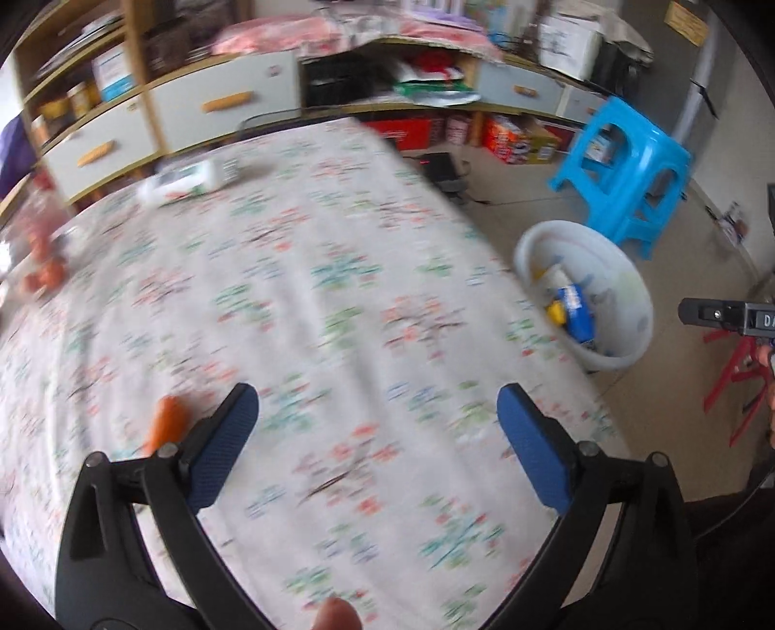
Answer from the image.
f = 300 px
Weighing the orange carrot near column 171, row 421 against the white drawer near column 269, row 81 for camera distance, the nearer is the orange carrot.
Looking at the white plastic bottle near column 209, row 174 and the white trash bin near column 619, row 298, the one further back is the white trash bin.
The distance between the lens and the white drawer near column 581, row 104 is 0.848 m.
